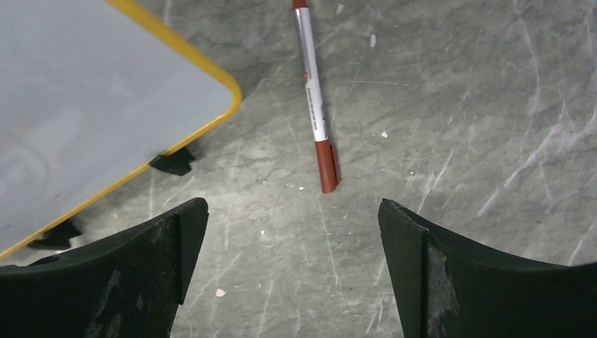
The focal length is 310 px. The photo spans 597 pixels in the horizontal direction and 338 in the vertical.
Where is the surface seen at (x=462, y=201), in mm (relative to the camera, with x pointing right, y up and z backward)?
(124, -27, -238)

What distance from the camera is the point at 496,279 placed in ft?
0.188

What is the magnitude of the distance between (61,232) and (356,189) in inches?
11.21

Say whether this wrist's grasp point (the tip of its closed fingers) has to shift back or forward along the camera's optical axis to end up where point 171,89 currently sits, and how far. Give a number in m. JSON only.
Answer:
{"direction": "forward", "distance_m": 0.028}

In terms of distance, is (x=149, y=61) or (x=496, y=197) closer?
(x=149, y=61)

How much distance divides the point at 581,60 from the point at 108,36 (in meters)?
0.278

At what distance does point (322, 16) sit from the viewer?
21.5cm

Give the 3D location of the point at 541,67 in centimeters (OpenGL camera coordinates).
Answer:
(16.0, 6.7, -20.3)

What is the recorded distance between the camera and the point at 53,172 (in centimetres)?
21.3

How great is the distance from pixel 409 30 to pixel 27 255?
1.424 feet

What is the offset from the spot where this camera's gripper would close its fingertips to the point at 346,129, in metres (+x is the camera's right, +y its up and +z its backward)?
(0.038, 0.048, -0.086)

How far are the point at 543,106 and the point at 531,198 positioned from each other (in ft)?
0.226

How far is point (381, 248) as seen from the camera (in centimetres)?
26.0

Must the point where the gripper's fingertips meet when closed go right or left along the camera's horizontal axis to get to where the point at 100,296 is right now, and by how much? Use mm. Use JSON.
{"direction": "left", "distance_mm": 43}

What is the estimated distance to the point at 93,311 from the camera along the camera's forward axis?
69 millimetres

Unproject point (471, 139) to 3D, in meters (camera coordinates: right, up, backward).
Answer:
(0.123, 0.021, -0.223)

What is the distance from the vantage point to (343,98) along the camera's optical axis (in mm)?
229

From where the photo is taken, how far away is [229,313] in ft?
1.006

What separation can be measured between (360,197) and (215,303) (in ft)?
0.605

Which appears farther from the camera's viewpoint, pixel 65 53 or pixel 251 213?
pixel 251 213

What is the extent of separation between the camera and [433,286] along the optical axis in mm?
87

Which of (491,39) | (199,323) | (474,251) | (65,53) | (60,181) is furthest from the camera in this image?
(199,323)

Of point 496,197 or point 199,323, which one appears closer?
point 496,197

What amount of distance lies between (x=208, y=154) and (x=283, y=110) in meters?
0.076

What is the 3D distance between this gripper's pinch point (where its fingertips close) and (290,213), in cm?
11.6

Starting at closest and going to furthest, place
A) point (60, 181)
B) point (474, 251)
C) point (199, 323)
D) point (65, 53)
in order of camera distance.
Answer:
point (474, 251)
point (65, 53)
point (60, 181)
point (199, 323)

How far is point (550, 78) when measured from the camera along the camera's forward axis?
204 mm
